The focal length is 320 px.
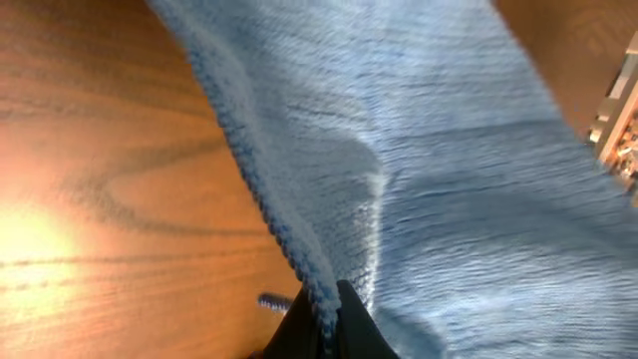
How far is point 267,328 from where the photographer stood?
280 millimetres

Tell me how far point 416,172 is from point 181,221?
149 millimetres

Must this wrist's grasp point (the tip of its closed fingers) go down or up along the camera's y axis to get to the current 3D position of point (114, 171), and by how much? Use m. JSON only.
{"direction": "up", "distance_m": 0.038}

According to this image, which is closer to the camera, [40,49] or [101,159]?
[40,49]

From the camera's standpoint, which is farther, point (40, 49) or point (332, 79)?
point (332, 79)

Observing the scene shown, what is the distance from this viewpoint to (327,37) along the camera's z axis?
0.563 ft

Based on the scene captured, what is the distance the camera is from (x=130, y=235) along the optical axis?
17.7 centimetres

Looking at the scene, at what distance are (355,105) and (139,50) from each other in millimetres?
113

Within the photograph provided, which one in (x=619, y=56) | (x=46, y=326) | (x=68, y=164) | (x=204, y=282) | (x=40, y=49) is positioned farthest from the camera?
(x=619, y=56)

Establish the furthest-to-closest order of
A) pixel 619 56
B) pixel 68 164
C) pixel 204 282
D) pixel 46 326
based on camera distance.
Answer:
pixel 619 56 > pixel 204 282 > pixel 46 326 > pixel 68 164

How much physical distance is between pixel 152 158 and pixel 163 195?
2.3cm

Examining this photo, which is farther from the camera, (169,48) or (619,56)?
(619,56)

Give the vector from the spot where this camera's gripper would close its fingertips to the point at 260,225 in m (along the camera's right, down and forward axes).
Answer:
(-0.043, -0.001, 0.137)

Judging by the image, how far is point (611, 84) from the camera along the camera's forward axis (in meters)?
0.684

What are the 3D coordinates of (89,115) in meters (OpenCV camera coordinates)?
(-0.105, -0.029, 0.145)

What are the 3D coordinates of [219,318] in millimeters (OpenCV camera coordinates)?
(-77, 104, 242)

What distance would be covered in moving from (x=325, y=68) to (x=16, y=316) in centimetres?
19.9

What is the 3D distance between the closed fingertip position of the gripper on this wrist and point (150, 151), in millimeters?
124

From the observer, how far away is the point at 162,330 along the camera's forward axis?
0.214 m

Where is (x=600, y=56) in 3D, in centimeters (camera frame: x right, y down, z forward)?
(49.1, -21.8, 56.4)

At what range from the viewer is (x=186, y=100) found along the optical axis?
0.169 m

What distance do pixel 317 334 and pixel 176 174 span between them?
14.6 centimetres

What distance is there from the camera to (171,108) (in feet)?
0.543

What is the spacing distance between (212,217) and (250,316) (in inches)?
4.11

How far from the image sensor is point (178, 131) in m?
0.172

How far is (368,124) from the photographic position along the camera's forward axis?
0.196 meters

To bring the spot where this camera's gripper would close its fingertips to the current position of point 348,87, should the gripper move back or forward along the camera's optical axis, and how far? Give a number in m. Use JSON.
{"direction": "forward", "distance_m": 0.089}
